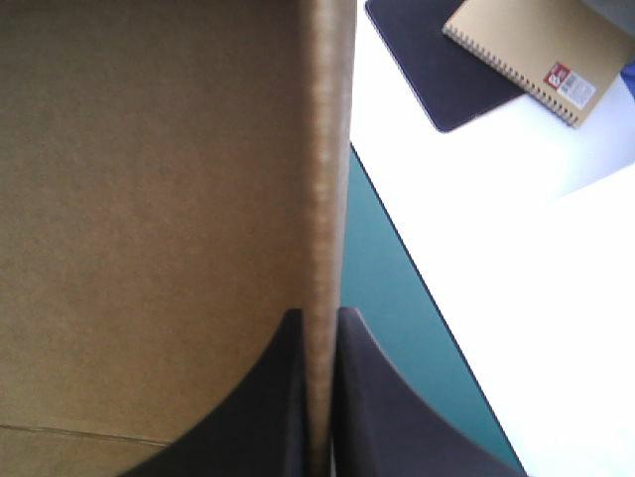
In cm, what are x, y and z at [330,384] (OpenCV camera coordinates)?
(0.3, 3.0, 8.7)

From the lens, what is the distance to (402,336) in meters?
0.414

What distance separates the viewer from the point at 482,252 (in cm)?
44.6

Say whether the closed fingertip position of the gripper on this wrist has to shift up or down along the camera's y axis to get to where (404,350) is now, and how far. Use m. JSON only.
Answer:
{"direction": "down", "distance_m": 0.081}

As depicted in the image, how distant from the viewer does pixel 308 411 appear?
8.6cm

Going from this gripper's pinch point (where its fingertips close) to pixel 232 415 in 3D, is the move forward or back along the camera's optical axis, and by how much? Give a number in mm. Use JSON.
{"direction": "back", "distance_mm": 48}

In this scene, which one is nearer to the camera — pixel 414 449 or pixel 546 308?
pixel 414 449

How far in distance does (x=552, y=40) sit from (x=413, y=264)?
10.57 inches

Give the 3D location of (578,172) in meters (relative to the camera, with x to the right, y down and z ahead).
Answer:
(0.249, -0.041, 0.469)

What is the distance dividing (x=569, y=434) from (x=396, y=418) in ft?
1.403

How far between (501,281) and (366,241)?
0.416ft

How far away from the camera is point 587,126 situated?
0.482m

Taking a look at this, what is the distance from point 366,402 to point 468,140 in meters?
0.428

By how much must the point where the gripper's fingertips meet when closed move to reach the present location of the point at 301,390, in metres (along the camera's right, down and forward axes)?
(-0.004, -0.002, -0.039)

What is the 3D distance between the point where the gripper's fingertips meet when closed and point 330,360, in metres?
0.037

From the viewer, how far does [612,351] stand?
0.430 m

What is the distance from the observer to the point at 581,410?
422 millimetres

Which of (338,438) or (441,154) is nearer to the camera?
(338,438)

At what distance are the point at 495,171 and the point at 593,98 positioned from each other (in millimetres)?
124

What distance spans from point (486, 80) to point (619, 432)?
1.100 feet

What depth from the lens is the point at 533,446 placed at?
41.4 centimetres

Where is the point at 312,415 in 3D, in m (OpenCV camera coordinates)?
(-0.001, 0.035, 0.087)

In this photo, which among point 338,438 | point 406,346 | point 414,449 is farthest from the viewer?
point 406,346

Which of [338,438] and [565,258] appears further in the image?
[565,258]

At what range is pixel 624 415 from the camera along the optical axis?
422 mm

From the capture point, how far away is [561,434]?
0.418m

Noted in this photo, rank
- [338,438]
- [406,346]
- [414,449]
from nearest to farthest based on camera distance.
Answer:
1. [414,449]
2. [338,438]
3. [406,346]
